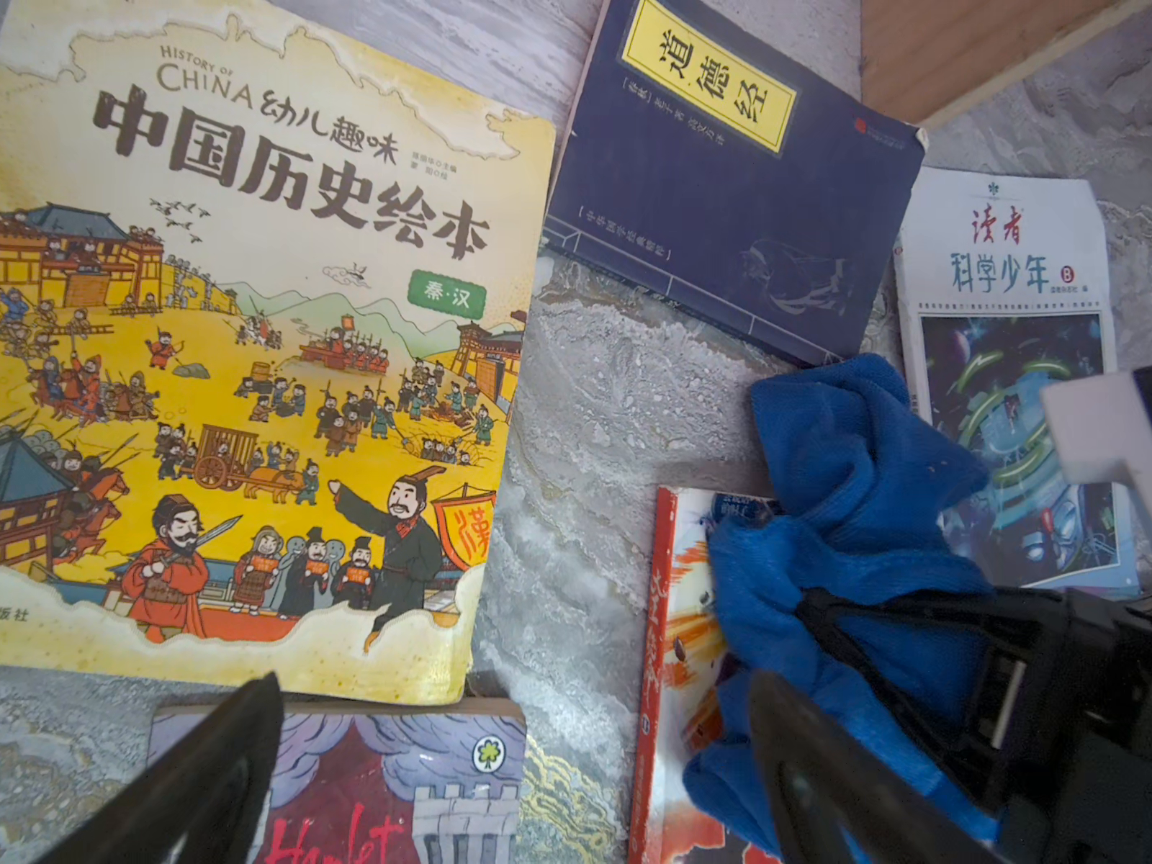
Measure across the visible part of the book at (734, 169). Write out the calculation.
Actual size: about 13.4 cm
Opposite edges: (672, 302), (787, 57)
Size in the image = sqrt((787 - 672)^2 + (302 - 57)^2) = 271 px
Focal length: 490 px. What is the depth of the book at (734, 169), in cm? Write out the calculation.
Depth = focal length * actual size / size in the image = 490 * 13.4 / 271 = 24.2 cm
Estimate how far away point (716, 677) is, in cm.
21.7
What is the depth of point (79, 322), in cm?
16.2
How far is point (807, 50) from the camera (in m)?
0.27
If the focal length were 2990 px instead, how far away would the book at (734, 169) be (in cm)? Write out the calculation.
Depth = focal length * actual size / size in the image = 2990 * 13.4 / 271 = 147.8 cm
